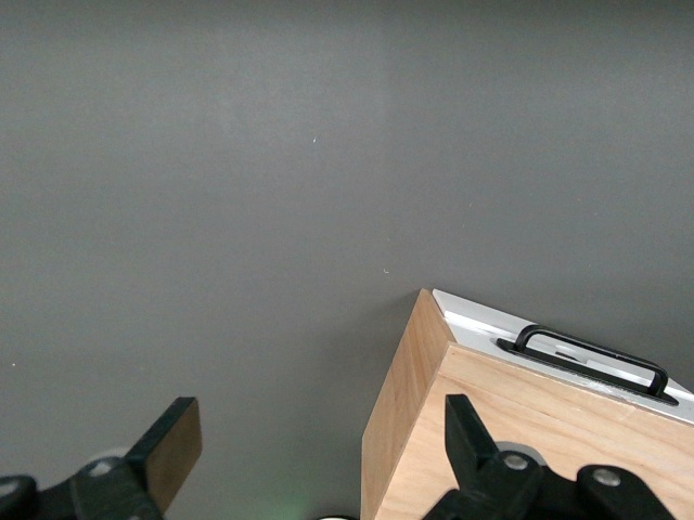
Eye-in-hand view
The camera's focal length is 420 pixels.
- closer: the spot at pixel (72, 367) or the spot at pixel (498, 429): spot at pixel (498, 429)
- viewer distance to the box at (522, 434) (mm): 408
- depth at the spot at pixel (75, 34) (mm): 548
